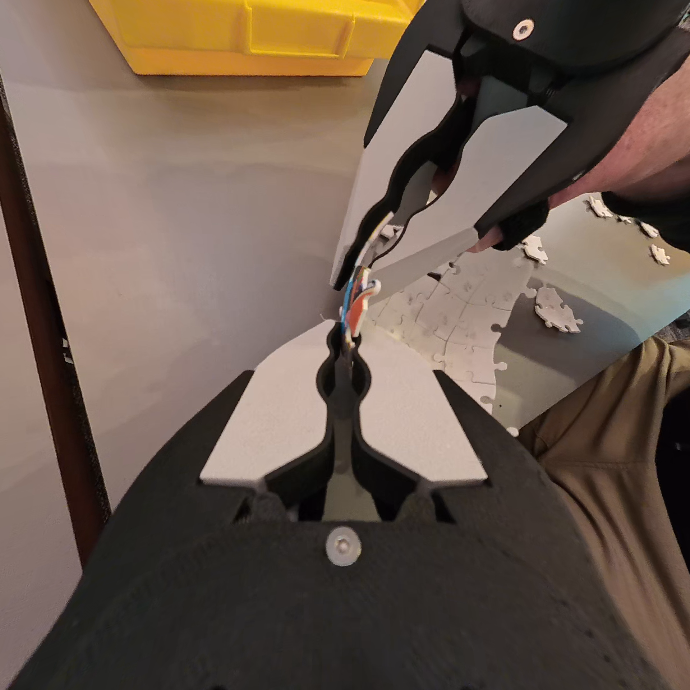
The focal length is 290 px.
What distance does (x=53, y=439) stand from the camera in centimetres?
11.8

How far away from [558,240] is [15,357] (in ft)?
1.386

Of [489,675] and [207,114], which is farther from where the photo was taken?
[207,114]

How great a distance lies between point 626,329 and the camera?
30.3 centimetres

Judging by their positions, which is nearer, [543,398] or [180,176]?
[180,176]

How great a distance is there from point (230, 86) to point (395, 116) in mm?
146

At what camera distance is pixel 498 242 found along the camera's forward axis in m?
0.142

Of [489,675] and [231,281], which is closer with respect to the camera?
[489,675]

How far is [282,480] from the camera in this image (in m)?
0.064

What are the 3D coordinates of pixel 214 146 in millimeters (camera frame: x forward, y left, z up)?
(177, 80, 121)

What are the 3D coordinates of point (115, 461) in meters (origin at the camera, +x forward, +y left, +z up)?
(0.115, 0.091, -0.046)

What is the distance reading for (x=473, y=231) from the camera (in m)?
0.112

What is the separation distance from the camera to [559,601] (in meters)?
0.043

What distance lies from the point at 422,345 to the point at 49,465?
192 mm

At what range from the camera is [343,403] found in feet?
0.524

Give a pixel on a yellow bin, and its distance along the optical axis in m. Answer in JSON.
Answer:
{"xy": [242, 33], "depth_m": 0.162}

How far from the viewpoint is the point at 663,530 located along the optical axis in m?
0.239

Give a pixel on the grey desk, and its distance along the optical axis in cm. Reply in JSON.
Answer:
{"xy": [187, 224], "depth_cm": 15.6}

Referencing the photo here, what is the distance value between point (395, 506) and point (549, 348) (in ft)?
0.777
